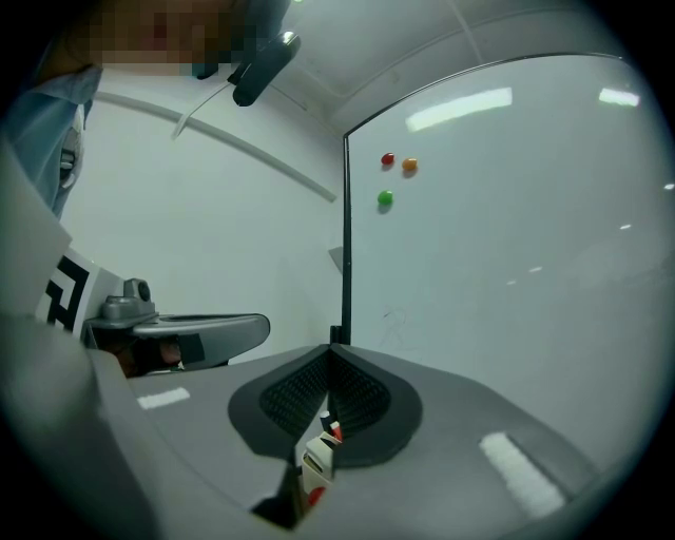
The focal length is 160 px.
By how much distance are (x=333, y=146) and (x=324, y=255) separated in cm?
124.7

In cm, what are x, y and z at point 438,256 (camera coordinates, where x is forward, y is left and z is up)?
(19.2, -13.5, 1.4)

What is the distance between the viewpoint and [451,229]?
0.609 feet

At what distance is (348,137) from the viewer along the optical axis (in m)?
0.417

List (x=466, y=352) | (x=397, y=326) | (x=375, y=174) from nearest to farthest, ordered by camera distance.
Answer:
(x=466, y=352), (x=397, y=326), (x=375, y=174)

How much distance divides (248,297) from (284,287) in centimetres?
20.8

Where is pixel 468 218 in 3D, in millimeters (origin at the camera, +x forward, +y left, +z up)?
(171, -174, 64)

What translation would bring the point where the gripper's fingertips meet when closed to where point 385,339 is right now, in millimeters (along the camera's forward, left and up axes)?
(110, -78, -53)

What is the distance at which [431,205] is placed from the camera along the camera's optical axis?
0.211 m

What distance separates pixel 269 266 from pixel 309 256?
286mm

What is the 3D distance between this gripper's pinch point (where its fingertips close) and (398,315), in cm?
14.3

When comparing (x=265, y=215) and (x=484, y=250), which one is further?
(x=265, y=215)

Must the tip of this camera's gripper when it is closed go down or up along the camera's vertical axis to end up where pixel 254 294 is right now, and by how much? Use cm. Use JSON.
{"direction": "down", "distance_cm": 8.8}

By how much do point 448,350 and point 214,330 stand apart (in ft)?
0.769

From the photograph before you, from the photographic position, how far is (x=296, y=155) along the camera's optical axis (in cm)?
107.8

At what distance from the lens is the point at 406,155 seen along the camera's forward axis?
261mm

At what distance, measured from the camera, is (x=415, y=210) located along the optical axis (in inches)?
9.02

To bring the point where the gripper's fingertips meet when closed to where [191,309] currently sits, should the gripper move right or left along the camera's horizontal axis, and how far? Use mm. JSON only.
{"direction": "left", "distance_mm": 619}

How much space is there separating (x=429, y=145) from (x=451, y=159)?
0.206 feet

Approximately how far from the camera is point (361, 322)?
0.824ft

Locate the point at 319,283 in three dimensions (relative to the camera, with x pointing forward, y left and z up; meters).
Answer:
(1.050, 0.120, -0.108)

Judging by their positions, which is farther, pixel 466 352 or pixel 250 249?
pixel 250 249

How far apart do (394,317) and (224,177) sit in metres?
1.072

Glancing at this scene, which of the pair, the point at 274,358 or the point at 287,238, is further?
the point at 287,238

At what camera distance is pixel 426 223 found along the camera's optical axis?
213 mm

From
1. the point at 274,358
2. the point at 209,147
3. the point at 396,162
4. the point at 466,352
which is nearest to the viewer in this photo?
the point at 274,358

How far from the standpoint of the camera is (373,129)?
34.7 cm
